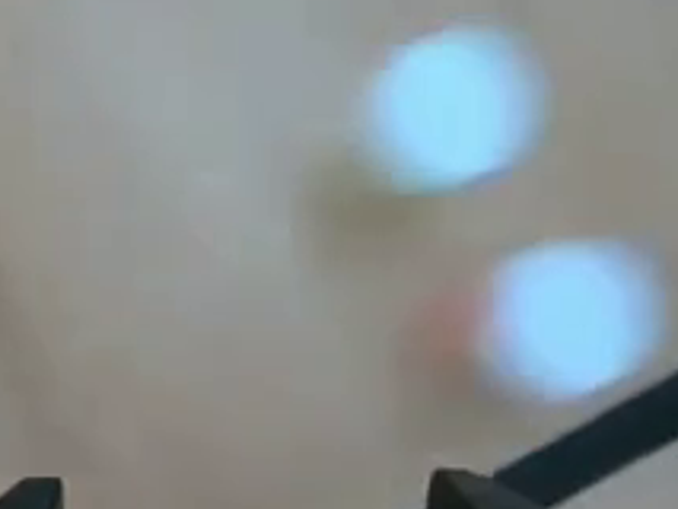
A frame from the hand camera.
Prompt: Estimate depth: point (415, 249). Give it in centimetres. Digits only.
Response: 24.4

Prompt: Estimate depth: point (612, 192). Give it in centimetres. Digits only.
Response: 25.3

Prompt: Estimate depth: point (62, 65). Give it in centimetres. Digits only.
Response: 38.1

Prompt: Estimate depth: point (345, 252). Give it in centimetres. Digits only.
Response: 24.2

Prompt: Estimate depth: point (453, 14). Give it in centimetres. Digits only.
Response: 25.1

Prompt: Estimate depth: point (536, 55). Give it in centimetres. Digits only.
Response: 25.3

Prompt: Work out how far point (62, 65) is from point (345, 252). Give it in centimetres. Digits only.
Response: 18.8

